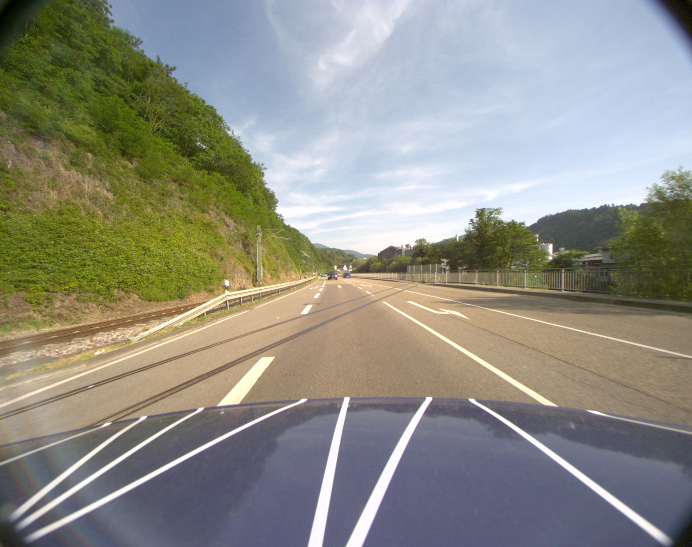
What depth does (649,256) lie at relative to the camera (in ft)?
33.8

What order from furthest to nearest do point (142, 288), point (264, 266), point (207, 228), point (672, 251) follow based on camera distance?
point (264, 266)
point (207, 228)
point (142, 288)
point (672, 251)

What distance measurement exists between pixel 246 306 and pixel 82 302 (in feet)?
22.7

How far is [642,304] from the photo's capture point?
25.8ft

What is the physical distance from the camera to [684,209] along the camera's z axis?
855cm

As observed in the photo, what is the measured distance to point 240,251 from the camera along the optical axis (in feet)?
102

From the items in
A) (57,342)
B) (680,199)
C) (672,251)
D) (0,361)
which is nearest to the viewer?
(0,361)

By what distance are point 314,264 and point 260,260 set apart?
3846 cm

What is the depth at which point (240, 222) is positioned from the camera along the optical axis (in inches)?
1321

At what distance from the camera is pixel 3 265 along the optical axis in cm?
985

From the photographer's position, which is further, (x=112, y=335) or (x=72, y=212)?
(x=72, y=212)

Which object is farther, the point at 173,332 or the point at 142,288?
the point at 142,288

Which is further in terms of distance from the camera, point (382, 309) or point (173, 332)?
point (382, 309)

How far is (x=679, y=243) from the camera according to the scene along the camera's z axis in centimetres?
816

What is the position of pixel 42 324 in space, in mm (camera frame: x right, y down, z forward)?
(-11555, 1835, 9213)

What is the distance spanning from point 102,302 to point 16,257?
3319 millimetres

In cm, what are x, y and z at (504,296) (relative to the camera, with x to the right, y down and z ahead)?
(799, 105, 1235)

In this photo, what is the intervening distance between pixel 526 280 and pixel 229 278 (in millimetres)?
24472

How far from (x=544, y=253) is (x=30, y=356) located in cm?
6846

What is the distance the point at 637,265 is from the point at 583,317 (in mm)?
5910

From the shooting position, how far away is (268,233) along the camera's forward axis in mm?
52391

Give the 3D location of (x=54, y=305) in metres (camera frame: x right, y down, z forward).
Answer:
(-11.88, 1.20, 9.86)

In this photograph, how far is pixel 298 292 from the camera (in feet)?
68.7
